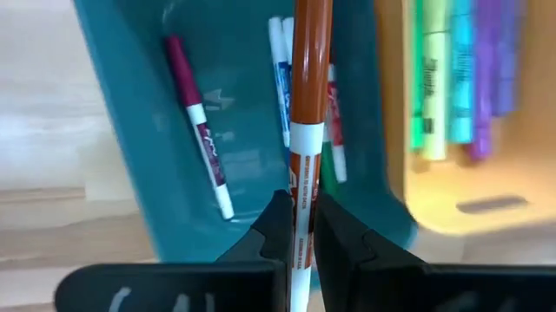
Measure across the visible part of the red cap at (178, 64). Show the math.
Physical span ≈ 4.8 cm
Endpoints: (169, 36), (193, 104)
Span in pixels = √((193 − 169)² + (104 − 36)²) = 72 px
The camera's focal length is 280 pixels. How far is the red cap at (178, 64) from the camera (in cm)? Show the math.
Distance = focal length × physical span / span in pixels = 280 × 4.8 / 72 = 18.7 cm
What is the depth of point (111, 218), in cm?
23.0
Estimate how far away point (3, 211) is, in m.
0.216
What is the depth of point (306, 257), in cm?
10.1
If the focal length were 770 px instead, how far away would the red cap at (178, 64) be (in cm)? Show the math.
Distance = focal length × physical span / span in pixels = 770 × 4.8 / 72 = 51.3 cm
